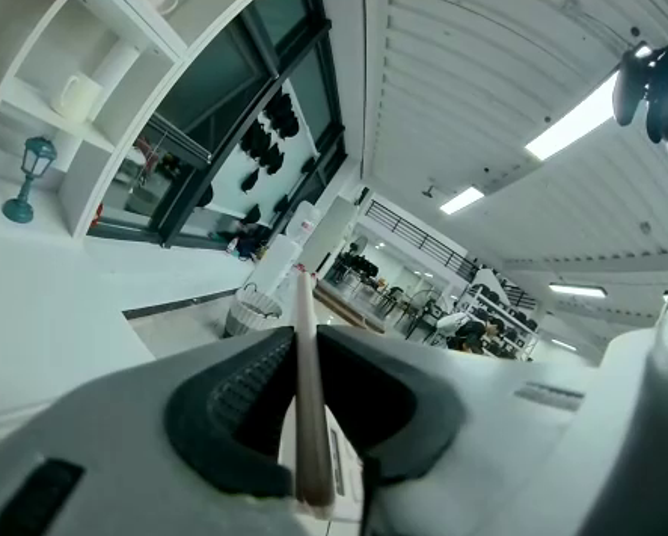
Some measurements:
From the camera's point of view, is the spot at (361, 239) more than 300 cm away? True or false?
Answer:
True.
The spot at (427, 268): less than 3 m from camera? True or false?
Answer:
False.
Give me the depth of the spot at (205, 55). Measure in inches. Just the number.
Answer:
30.0
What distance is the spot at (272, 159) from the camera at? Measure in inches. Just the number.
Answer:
76.3
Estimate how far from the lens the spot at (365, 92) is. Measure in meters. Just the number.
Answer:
2.034
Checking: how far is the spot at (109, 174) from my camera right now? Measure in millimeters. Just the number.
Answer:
326
